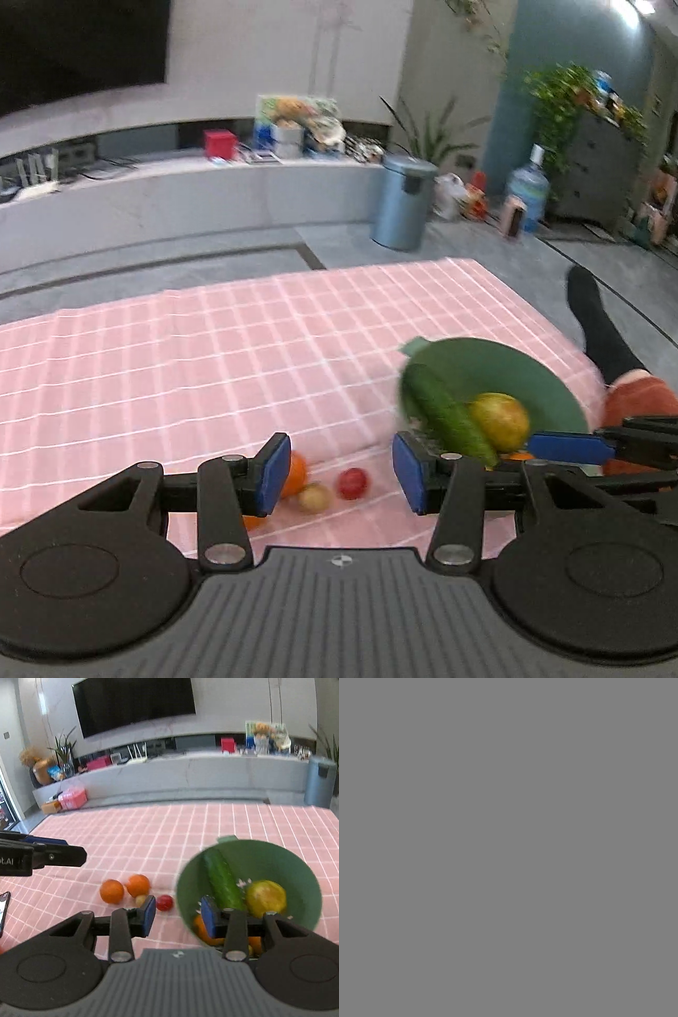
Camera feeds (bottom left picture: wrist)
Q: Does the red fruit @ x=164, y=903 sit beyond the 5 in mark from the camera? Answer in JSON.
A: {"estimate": true}
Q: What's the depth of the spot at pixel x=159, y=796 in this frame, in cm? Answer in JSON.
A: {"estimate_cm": 170.9}
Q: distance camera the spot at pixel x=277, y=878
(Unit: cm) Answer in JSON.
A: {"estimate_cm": 28.0}
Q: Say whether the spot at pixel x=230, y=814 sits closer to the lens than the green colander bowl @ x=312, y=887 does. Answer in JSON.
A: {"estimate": false}
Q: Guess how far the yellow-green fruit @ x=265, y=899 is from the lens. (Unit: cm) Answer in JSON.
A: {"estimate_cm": 22.5}
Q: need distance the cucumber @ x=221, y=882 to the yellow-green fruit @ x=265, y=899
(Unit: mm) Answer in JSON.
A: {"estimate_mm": 65}
